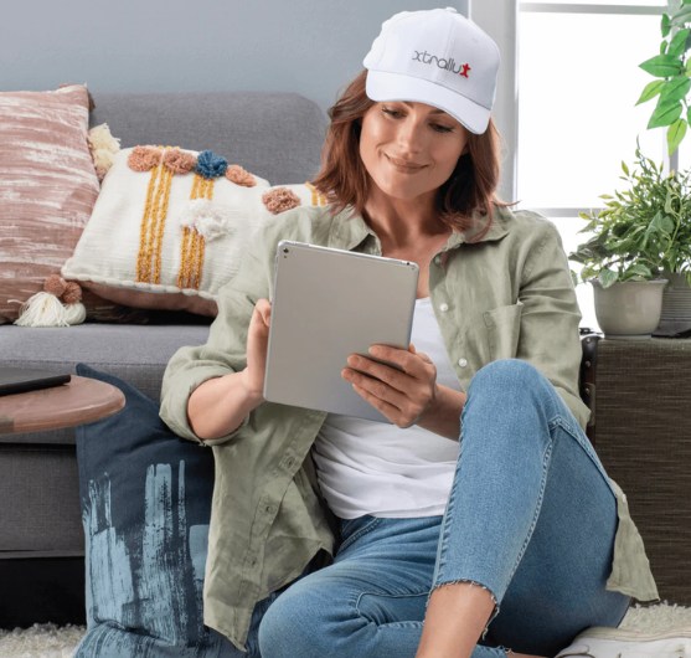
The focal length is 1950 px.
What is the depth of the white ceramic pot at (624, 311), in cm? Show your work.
Edges: (594, 306), (662, 306)
True size ≈ 11.4 cm
Size in pixels = 662 - 594 = 68 px
Distance = focal length · true size / size in pixels = 1950 · 11.4 / 68 = 326.9 cm
